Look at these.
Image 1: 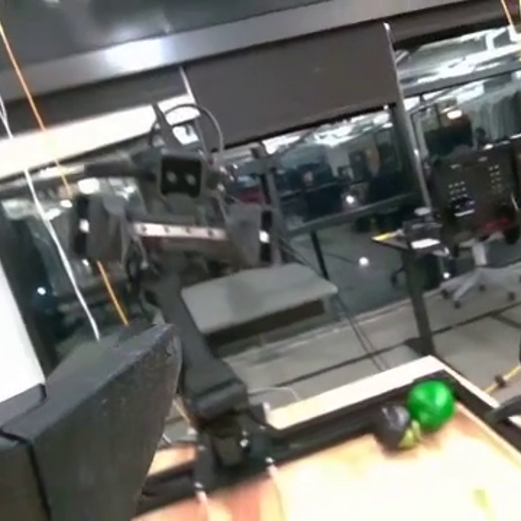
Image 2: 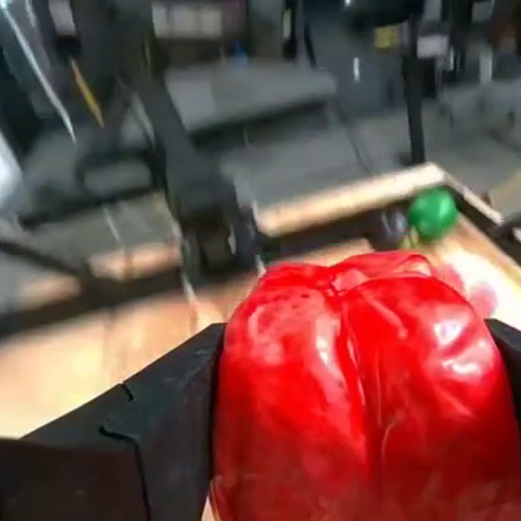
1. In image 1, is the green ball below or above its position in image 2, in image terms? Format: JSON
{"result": "below"}
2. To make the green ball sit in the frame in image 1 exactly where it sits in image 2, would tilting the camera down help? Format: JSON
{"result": "yes"}
